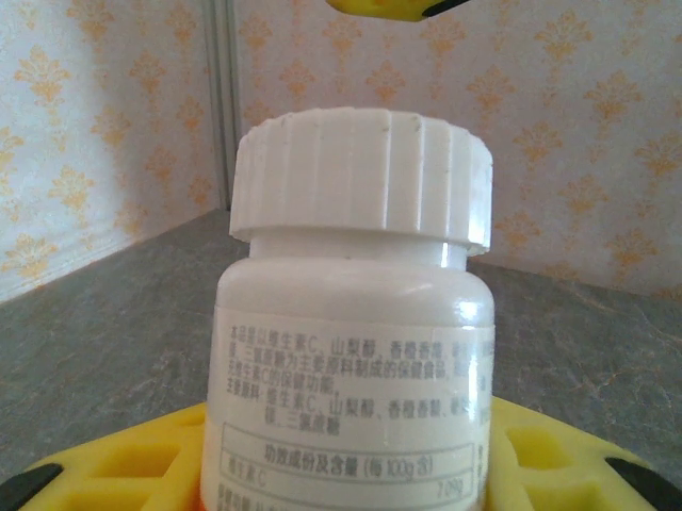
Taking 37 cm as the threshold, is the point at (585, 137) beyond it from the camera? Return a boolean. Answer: true
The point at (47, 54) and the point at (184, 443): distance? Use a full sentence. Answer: The 3D distance between the point at (47, 54) and the point at (184, 443) comes to 53.2 cm.
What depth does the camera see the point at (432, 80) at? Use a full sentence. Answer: The point at (432, 80) has a depth from the camera of 56.3 cm.
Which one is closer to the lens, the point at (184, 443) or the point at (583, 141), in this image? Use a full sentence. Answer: Of the point at (184, 443) and the point at (583, 141), the camera is closer to the point at (184, 443).
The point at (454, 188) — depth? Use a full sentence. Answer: Looking through the camera, the point at (454, 188) is about 5.5 cm away.
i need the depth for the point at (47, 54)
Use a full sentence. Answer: The point at (47, 54) has a depth from the camera of 44.3 cm.
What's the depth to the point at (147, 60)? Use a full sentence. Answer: The distance between the lens and the point at (147, 60) is 55.7 cm.
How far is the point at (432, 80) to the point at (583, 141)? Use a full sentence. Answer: Going straight from the point at (432, 80) to the point at (583, 141) covers 20.8 cm.
